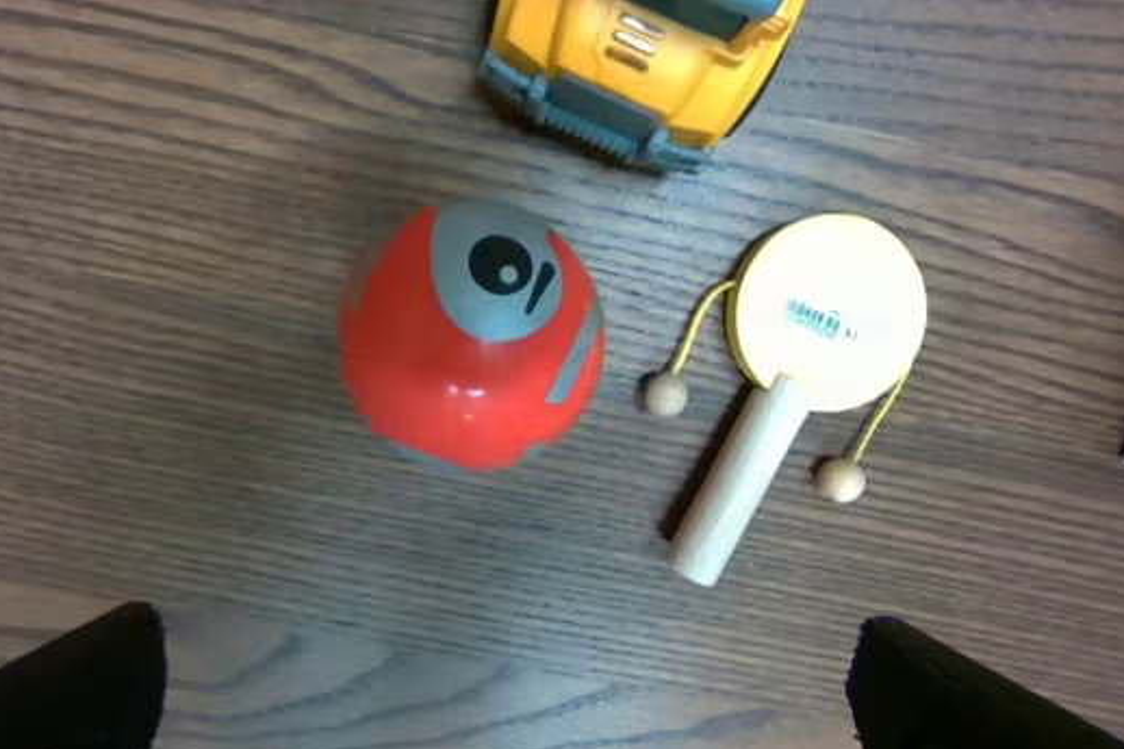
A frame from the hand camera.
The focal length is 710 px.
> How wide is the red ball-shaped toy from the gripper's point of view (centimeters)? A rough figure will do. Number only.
5
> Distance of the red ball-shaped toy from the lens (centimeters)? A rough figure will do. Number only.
13
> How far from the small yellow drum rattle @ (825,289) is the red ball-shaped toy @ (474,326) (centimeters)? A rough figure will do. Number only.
10
